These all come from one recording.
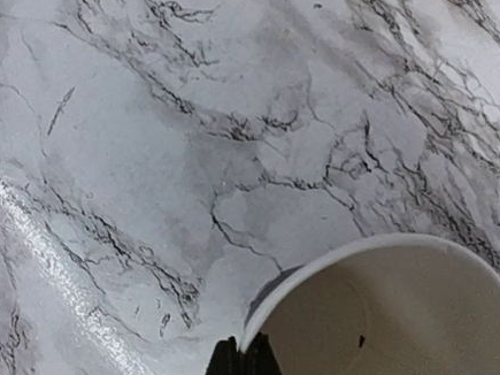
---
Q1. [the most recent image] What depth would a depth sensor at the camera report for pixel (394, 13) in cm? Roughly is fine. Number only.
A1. 22

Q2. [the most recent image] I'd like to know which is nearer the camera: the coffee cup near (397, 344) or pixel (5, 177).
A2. coffee cup near (397, 344)

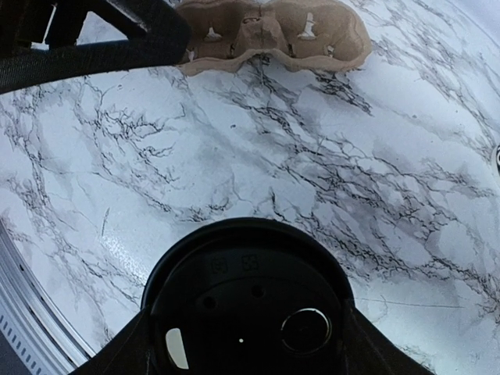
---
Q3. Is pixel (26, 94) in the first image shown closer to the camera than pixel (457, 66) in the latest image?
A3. Yes

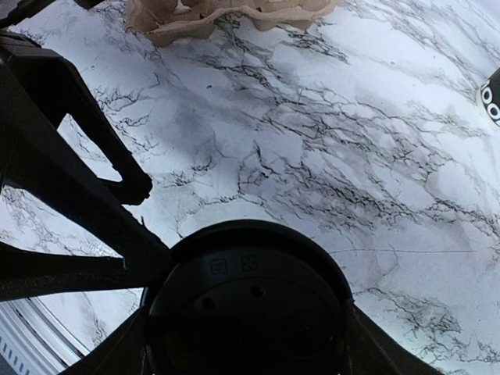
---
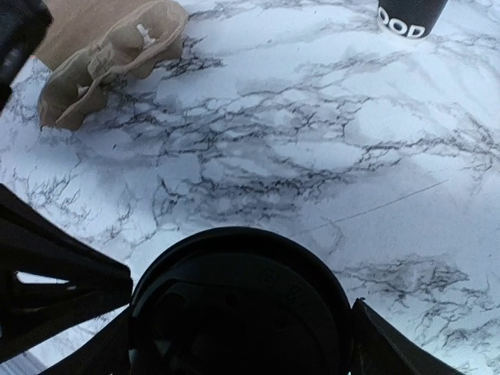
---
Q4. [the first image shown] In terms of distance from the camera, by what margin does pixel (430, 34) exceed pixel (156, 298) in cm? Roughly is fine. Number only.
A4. 4

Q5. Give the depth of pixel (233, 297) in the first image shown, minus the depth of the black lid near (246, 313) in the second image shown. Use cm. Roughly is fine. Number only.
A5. 11

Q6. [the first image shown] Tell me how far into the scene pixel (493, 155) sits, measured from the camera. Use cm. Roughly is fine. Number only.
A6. 22

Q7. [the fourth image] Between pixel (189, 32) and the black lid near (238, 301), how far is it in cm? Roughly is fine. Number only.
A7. 31

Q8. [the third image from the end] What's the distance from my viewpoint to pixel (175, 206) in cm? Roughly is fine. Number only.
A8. 25

